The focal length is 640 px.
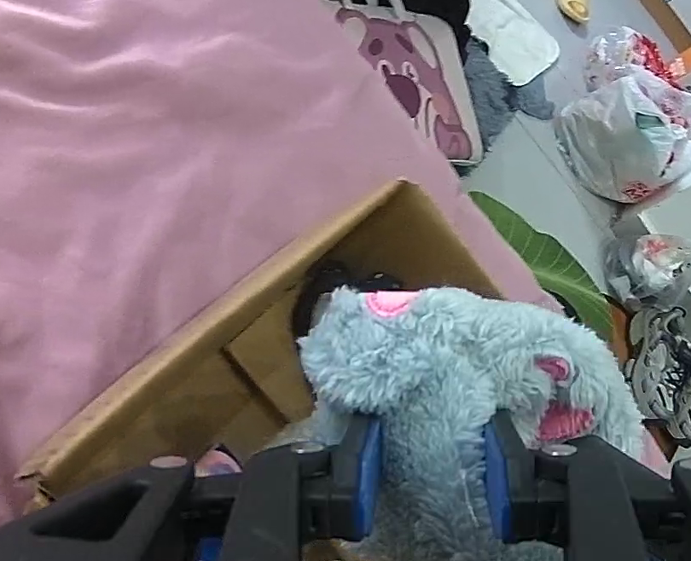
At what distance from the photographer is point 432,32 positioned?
1.052m

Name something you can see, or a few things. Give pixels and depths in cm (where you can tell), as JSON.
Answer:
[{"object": "fluffy blue-grey plush toy", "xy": [441, 374], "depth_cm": 13.7}, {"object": "cardboard box", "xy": [237, 332]}]

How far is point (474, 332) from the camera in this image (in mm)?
143

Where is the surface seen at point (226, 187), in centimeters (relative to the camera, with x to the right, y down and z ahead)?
(-6.2, -4.7, 32.4)

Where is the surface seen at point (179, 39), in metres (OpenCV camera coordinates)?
(-0.098, -0.136, 0.337)

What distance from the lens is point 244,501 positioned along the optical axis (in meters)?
0.088

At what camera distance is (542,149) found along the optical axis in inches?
50.44

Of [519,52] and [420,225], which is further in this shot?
[519,52]

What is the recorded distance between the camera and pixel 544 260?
115.5 centimetres

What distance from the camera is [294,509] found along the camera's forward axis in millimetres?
85

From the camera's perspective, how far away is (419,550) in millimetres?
138

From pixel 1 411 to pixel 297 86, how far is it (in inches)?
9.51

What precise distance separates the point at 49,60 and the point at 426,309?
256 mm

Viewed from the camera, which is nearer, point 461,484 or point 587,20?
point 461,484

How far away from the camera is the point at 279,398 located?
11.56 inches

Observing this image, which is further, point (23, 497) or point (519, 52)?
point (519, 52)

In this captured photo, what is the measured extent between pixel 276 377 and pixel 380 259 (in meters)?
0.074

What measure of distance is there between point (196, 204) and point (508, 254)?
8.20 inches
